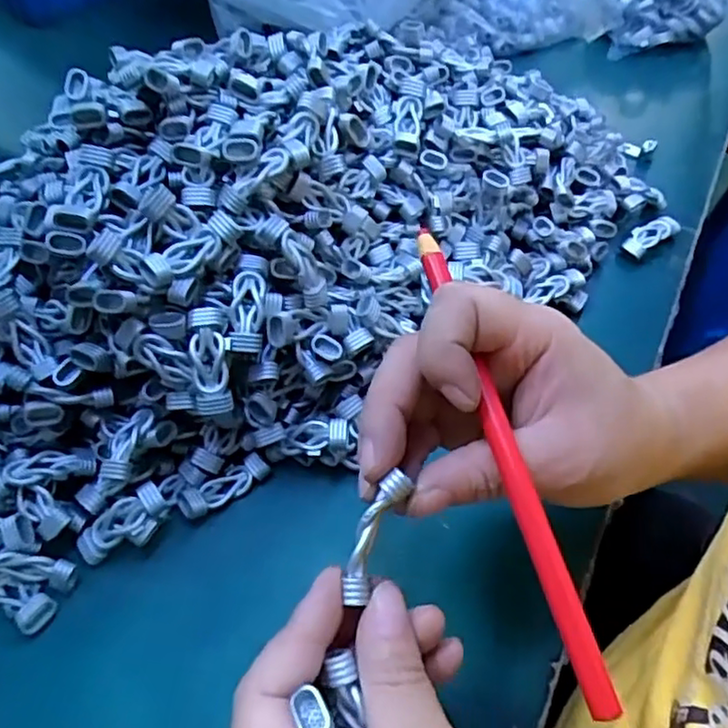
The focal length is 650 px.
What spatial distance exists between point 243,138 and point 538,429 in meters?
0.18

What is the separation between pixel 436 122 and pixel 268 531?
0.24 meters

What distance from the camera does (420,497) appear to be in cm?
21.7

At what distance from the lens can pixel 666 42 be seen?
21.41 inches

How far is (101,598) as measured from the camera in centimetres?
29.0

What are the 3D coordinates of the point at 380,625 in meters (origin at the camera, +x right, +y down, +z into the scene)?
(0.005, 0.080, 0.202)

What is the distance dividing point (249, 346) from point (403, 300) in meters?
0.10

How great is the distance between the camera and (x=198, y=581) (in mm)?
293

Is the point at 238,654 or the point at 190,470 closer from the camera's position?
the point at 238,654

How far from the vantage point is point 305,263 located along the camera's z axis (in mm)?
304

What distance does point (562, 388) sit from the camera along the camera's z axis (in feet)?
0.72

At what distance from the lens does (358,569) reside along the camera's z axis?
208 mm

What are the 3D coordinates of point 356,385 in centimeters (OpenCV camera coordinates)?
(-0.4, 1.1, 33.1)

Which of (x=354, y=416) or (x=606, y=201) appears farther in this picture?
(x=606, y=201)

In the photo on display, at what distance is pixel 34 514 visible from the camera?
293 mm

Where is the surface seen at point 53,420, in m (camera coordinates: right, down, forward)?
(-0.138, 0.025, 0.293)

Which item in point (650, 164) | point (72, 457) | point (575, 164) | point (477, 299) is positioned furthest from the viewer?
point (650, 164)

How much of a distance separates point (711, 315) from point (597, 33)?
62.6cm

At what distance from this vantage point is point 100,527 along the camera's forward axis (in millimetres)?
294

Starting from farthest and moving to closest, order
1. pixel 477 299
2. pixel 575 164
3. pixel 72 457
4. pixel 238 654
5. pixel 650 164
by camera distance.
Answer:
pixel 650 164
pixel 575 164
pixel 72 457
pixel 238 654
pixel 477 299

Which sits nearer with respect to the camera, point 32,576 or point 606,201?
point 32,576

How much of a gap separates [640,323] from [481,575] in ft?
0.81

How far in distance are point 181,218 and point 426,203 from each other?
13.6cm
